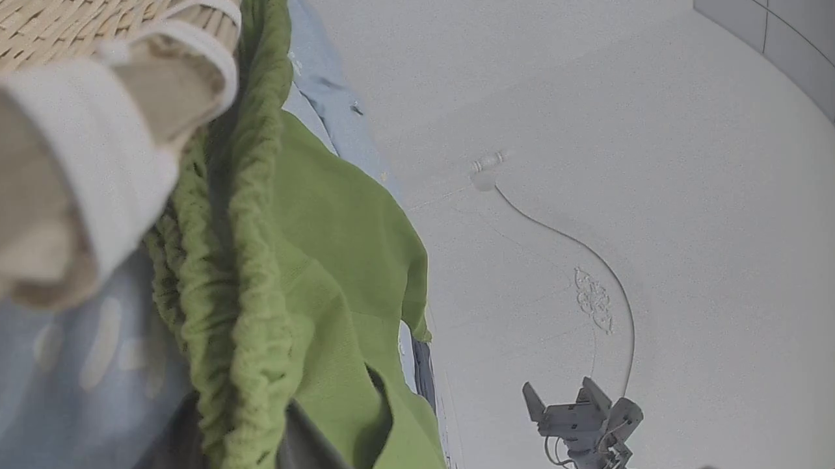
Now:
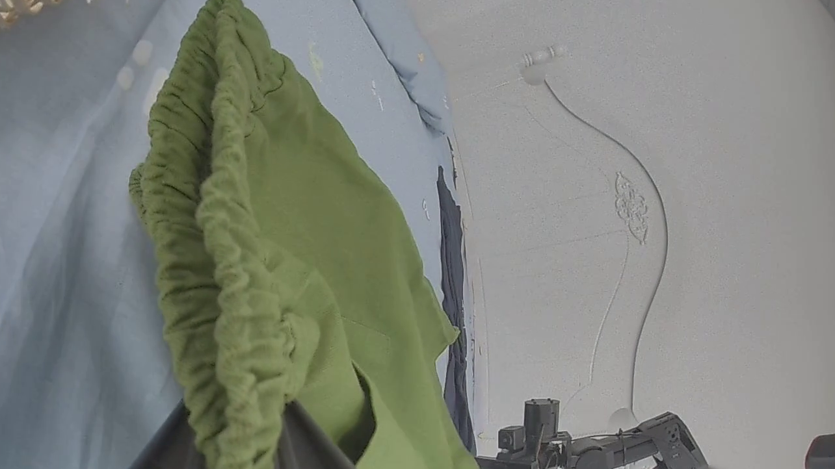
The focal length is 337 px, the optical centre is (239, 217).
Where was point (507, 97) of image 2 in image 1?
[458, 205]
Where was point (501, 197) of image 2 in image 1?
[461, 307]
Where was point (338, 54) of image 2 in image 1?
hidden
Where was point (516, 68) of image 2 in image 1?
[464, 176]
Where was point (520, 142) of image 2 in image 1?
[475, 249]
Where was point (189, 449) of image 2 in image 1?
on the gripper
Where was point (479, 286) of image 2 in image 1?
[447, 400]
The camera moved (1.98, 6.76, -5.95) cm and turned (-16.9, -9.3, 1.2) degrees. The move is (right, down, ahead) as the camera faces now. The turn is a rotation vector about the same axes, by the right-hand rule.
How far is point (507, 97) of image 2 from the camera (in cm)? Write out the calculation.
Same point in image 1: (458, 205)
Lens distortion: too large to triangulate
Depth ≈ 102.7 cm
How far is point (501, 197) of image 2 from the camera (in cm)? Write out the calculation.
Same point in image 1: (461, 307)
Lens distortion: too large to triangulate
Depth ≈ 93.3 cm
